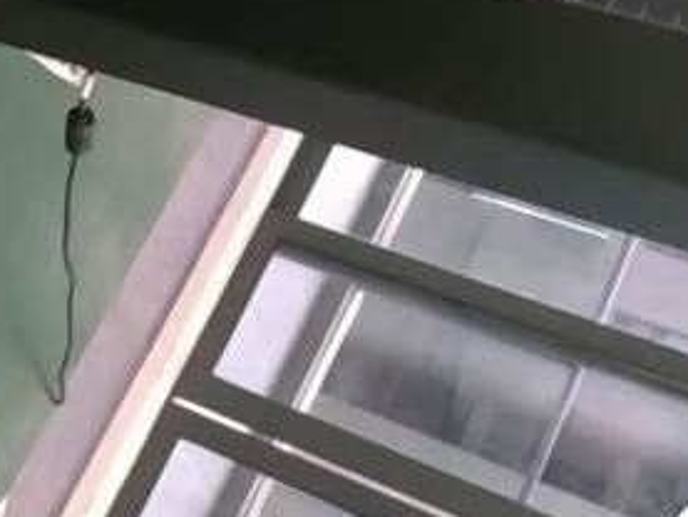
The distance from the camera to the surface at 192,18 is 37.3cm.
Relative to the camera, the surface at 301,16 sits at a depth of 37.2cm.
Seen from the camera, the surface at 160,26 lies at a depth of 37.3cm.
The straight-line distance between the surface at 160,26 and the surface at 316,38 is 5.4cm.
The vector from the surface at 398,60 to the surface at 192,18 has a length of 7.2cm.
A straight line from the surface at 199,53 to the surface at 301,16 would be 3.6cm long.
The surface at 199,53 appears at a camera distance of 37.1cm.
